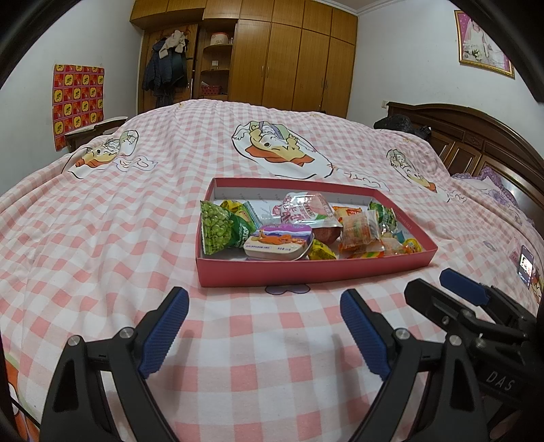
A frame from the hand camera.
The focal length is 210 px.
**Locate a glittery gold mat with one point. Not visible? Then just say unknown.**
unknown

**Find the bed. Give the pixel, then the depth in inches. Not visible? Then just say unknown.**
(102, 221), 8 inches

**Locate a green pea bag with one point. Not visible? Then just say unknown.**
(219, 226)

